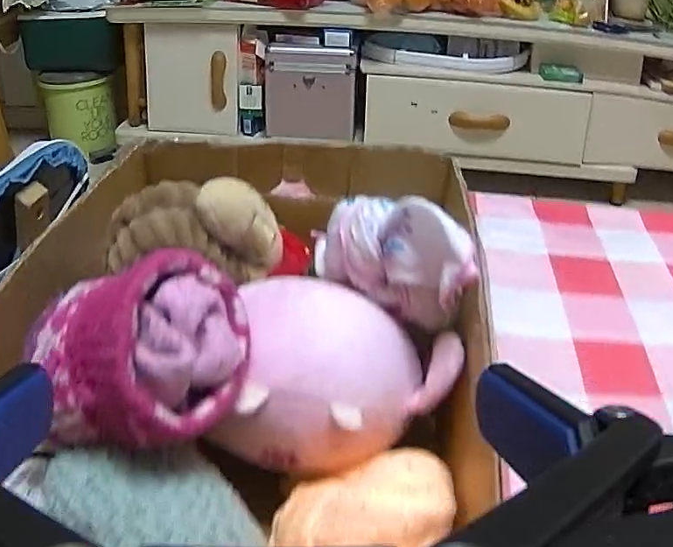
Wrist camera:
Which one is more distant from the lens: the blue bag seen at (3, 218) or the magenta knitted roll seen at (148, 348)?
the blue bag
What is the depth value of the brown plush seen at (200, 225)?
around 26.7 cm
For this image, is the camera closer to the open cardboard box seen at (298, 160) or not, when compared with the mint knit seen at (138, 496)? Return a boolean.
false
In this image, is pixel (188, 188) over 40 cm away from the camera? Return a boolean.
false
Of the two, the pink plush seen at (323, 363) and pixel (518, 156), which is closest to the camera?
the pink plush seen at (323, 363)
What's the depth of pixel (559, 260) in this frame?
around 46.4 cm
